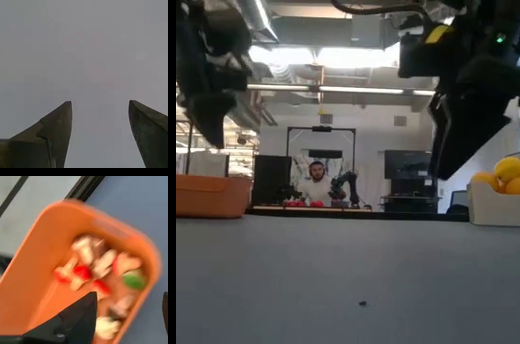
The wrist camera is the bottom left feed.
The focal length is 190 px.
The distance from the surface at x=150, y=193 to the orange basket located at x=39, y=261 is 176 mm.
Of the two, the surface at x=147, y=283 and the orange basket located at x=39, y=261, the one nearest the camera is the surface at x=147, y=283.
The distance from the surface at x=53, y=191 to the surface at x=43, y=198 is 95 mm.
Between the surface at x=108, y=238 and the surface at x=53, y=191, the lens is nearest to the surface at x=108, y=238.
